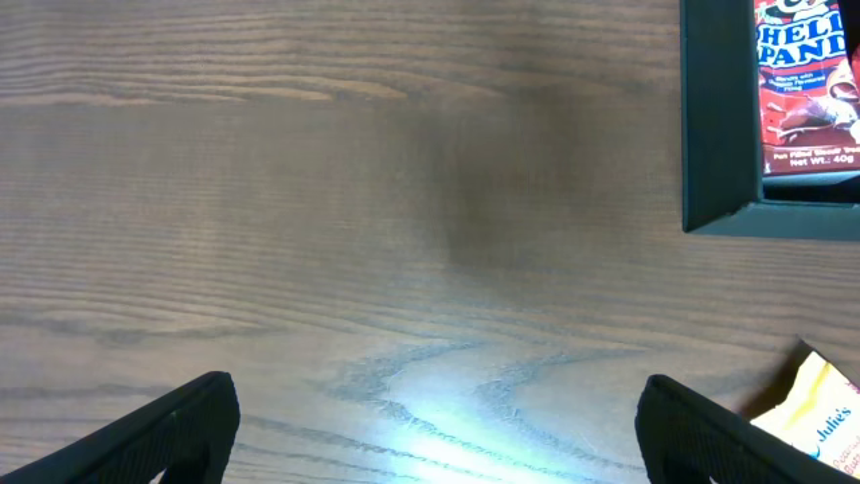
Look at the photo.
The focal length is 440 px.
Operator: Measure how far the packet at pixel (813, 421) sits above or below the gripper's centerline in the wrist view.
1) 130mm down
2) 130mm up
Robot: 1)
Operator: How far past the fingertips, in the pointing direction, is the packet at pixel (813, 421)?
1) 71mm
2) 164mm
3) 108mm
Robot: 3)
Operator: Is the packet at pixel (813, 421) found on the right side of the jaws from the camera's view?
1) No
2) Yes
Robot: 2)
